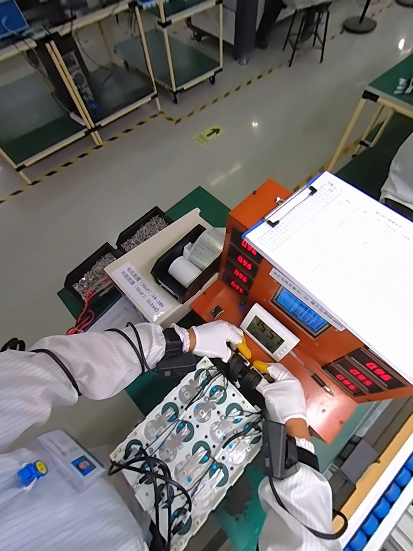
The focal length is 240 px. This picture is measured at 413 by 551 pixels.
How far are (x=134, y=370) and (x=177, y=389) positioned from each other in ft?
0.328

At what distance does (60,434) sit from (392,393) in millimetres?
523

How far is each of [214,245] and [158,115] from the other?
2.223 metres

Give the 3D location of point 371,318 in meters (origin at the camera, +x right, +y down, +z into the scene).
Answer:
(0.233, 0.061, 0.341)

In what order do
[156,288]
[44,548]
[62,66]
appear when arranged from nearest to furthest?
[44,548], [156,288], [62,66]

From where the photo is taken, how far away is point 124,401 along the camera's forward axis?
1271 mm

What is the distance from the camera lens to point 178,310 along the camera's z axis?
573mm

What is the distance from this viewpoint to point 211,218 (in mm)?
840

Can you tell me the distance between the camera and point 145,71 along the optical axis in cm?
203.8

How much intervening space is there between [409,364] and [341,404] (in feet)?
0.746

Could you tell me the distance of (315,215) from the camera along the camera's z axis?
16.39 inches

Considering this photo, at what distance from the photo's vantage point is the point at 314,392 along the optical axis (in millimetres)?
508

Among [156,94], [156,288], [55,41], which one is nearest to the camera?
[156,288]

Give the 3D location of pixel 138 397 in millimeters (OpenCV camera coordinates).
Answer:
(-167, 298, 592)

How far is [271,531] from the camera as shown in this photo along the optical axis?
12.47 inches

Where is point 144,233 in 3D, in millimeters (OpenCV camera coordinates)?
(-194, -132, 761)

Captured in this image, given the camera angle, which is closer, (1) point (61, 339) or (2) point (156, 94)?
(1) point (61, 339)

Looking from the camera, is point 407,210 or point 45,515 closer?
point 45,515

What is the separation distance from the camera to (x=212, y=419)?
17.53 inches

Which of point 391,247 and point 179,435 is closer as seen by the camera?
point 391,247

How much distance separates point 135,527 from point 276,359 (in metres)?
0.356

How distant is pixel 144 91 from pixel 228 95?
82.2 centimetres

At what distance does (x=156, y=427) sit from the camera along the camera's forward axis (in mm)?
441
